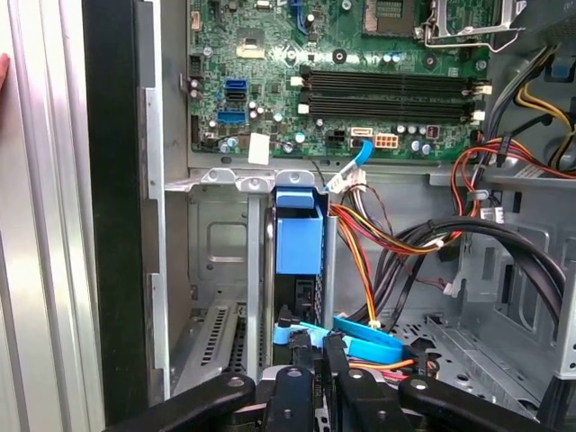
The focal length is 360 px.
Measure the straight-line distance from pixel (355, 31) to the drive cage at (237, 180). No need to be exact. 0.20m
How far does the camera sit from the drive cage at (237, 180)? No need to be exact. 0.16m
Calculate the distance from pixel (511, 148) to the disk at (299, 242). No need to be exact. 0.21m
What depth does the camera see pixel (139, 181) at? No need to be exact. 0.14m
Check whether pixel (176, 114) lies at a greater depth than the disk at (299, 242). Yes
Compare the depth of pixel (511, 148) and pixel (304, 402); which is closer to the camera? Pixel (304, 402)
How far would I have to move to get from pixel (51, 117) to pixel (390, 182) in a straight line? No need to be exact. 0.30m
